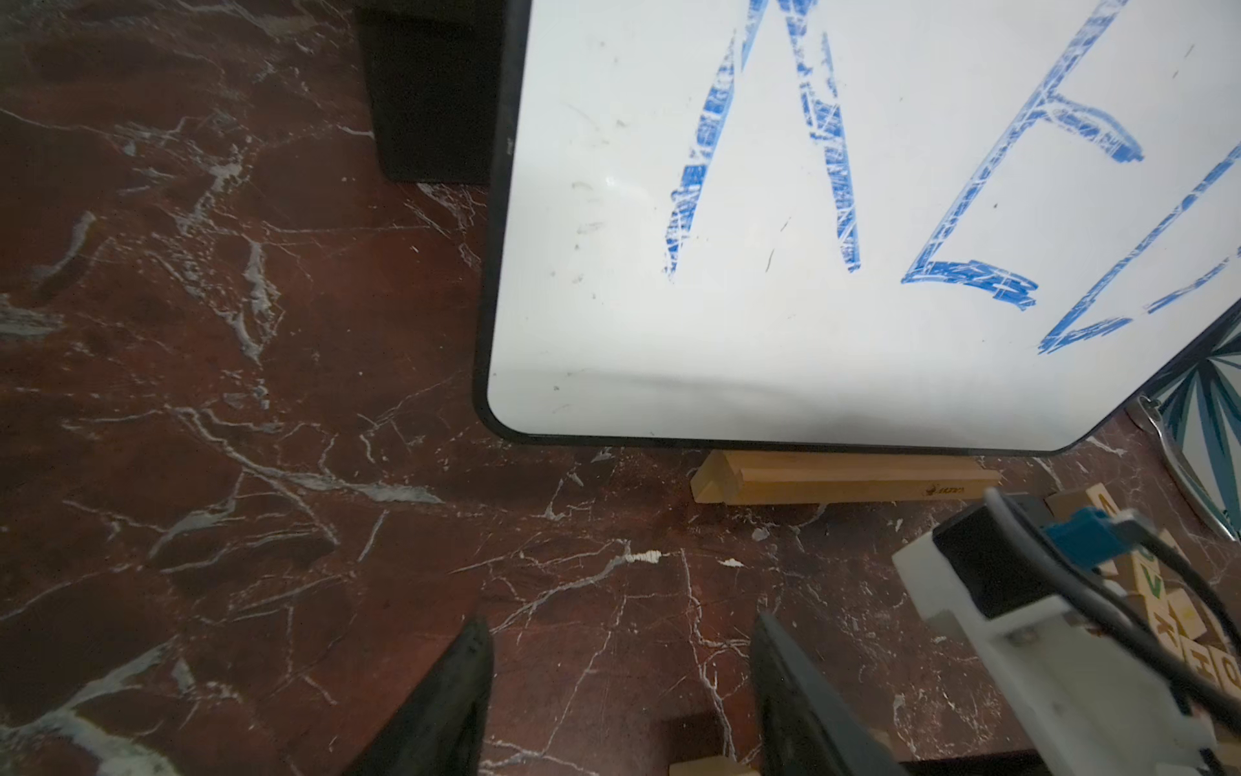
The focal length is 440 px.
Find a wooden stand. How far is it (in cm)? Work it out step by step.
Position in the image: (739, 478)
Edge pixels: (845, 501), (846, 453)
Span in the image = sqrt((846 - 845)^2 + (501 - 453)^2) = 48 px
Physical span: about 2.4 cm
Distance = focal length * physical span / span in the image = 440 * 2.4 / 48 = 22.0 cm
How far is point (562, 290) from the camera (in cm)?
14.6
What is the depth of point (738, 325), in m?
0.174
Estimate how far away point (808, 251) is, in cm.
16.1
